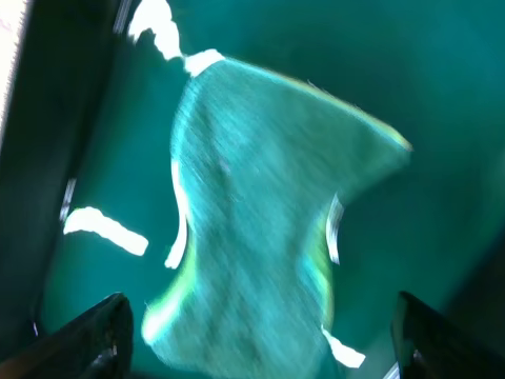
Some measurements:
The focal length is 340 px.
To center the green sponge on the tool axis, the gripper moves 0.006 m to the right and 0.038 m up.
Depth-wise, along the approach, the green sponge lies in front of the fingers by 0.028 m.
